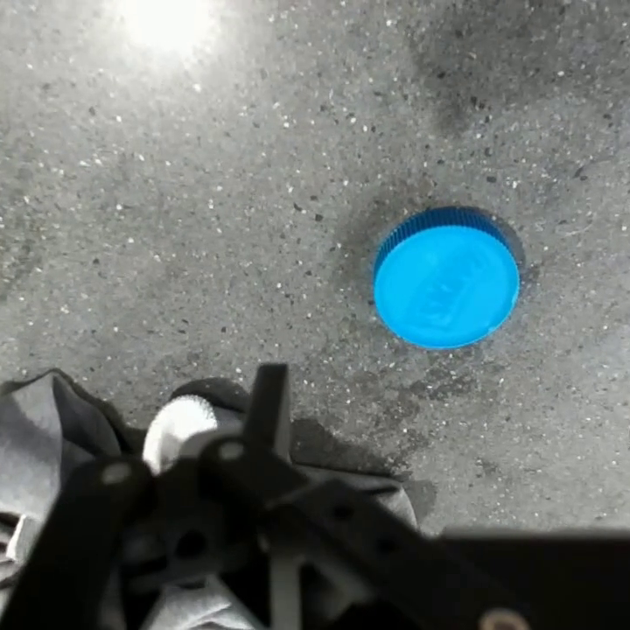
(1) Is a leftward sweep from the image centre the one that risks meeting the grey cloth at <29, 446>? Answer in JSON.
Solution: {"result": "yes"}
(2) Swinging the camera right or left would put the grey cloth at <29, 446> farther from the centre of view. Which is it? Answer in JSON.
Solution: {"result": "right"}
